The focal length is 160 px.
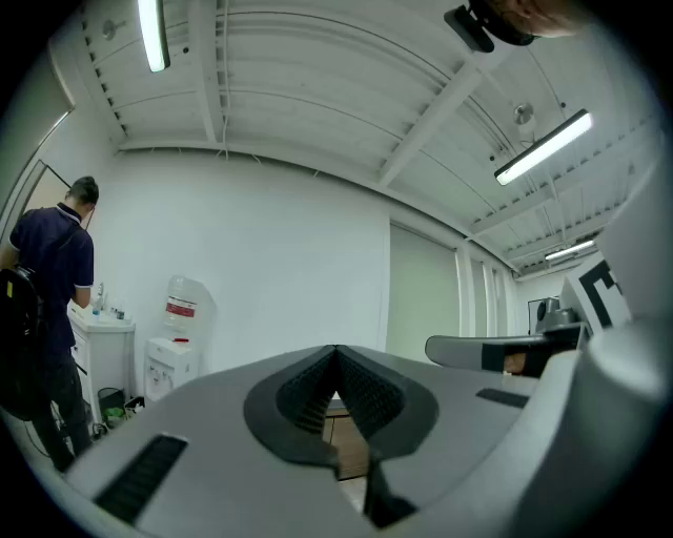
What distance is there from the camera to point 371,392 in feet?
0.222

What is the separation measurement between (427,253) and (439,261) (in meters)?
0.269

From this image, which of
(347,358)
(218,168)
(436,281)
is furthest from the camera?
(436,281)

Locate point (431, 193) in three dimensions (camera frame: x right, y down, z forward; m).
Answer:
(1.300, -1.017, 1.865)

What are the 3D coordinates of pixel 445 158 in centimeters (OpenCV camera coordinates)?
(120.1, -121.7, 133.9)

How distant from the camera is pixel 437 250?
7.454 ft

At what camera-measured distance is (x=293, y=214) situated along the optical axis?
4.760 ft

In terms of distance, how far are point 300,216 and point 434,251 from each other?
6.692ft

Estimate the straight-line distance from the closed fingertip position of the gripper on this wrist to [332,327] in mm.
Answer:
1247

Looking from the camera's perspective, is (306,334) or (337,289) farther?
(337,289)

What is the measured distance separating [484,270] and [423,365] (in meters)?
4.041

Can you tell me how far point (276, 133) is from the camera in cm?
132.3

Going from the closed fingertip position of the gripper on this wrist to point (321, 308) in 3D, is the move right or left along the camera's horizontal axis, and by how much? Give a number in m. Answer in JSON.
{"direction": "left", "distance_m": 0.135}

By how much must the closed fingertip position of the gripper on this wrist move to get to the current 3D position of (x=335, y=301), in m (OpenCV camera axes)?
(-0.013, 0.233, 1.238)

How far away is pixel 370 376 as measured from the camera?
0.229 feet

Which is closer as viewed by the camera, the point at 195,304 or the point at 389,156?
the point at 195,304

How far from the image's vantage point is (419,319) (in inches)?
69.71

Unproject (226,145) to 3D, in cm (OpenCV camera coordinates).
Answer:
(-116.4, -130.2, 122.7)

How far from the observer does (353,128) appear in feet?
4.106

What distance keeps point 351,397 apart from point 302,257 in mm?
1327

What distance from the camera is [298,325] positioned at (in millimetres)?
1196

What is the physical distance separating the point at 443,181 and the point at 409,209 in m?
0.582

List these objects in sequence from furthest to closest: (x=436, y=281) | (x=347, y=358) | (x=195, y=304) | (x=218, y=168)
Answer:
1. (x=436, y=281)
2. (x=218, y=168)
3. (x=195, y=304)
4. (x=347, y=358)

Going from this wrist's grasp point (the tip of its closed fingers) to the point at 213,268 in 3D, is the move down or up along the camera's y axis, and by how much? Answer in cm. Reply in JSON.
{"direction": "up", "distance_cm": 5.0}

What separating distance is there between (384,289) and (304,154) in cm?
164.7

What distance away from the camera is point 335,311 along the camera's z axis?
1.321 m

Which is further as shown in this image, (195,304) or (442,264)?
(442,264)
